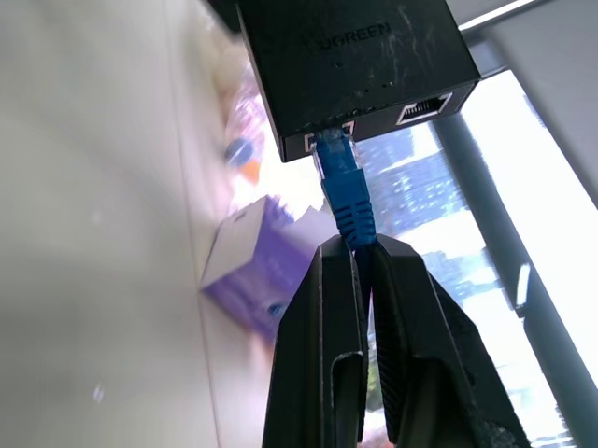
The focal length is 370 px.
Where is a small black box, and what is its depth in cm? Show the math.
Pixel: (377, 67)
Endpoints: (260, 82), (455, 25)
Apparent size = √((455 - 260)² + (82 - 25)²) = 203 px
Real size ≈ 5.4 cm
Depth = focal length × real size / apparent size = 370 × 5.4 / 203 = 9.8 cm
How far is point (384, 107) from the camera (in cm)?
9.2
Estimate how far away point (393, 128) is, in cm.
10.3
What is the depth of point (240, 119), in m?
0.446
